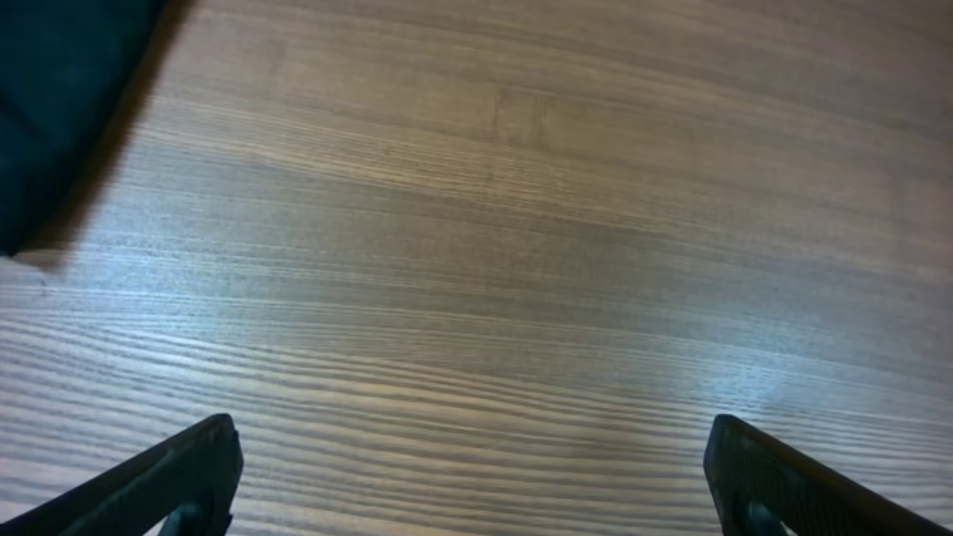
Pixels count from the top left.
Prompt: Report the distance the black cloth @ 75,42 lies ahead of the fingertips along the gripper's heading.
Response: 24.6 cm.

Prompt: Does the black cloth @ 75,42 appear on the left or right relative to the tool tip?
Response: Left.

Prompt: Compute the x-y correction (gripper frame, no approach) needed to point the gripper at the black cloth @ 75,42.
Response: 24.1 cm to the left, then 6.8 cm up.

